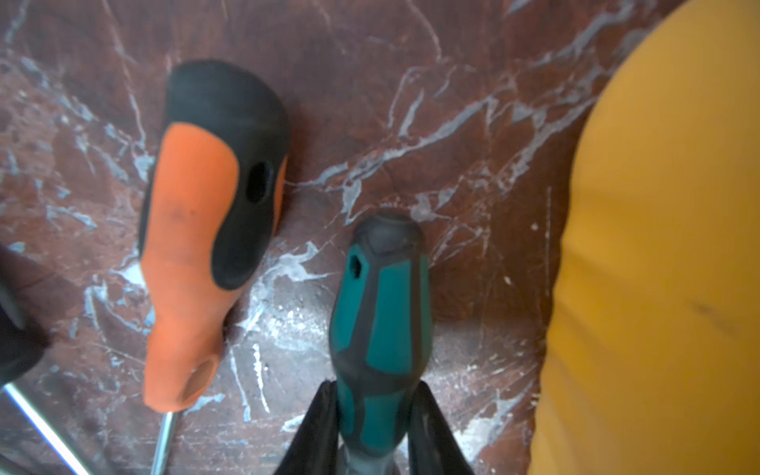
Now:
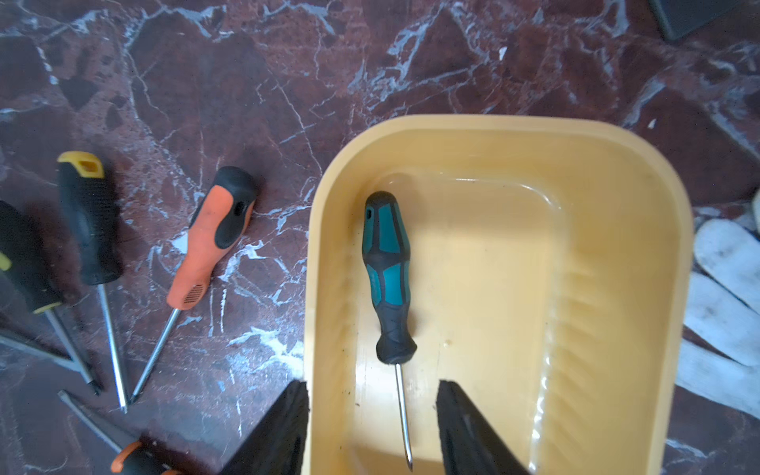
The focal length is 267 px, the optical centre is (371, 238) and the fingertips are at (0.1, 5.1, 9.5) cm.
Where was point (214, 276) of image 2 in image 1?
[229, 325]
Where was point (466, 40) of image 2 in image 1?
out of view
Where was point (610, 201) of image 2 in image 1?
out of view
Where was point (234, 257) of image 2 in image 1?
[261, 283]
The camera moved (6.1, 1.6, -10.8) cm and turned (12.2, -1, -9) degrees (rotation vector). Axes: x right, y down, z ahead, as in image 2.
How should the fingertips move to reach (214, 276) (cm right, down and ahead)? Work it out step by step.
In image 1: (229, 325)
Lens distortion: small
Without the rotation = (229, 325) rotated by (-12.2, 1, 9) degrees = (205, 366)
Shift in y = 366 - 276 = 90 px
Pixels from centre = 366 - 238 = 128 px
Depth = (focal length * move down - pixels from centre * move ahead) / shift = (267 * 1.6 - 128 * (-10.8)) / 90 = (427.2 - (-1382.4)) / 90 = 1809.6 / 90 = 20.1 cm
Right of the camera ≈ -11.8 cm
Down from the camera ≈ 2.6 cm
Offset = (right, down, depth) - fingertips = (-11.8, 2.6, 20.1) - (0.1, 5.1, 9.5) = (-11.9, -2.5, 10.6) cm
Between the fingers? no
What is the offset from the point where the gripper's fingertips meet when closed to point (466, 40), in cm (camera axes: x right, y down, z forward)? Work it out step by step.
In image 1: out of view, so can't triangulate
Depth ≈ 17.4 cm
Right of the camera ≈ 6.2 cm
Down from the camera ≈ -12.0 cm
Offset = (right, down, depth) - fingertips = (6.2, -12.0, 17.4) - (0.1, 5.1, 9.5) = (6.1, -17.1, 7.9) cm
Between the fingers? no
